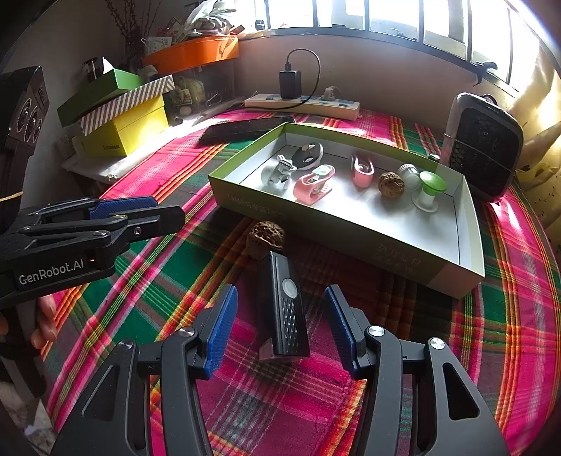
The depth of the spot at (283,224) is 17.3 cm.
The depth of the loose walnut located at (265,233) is 14.7 cm.
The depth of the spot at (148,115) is 35.8 cm.
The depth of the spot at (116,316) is 13.3 cm.
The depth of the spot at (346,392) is 9.7 cm.
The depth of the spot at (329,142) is 24.8 cm.
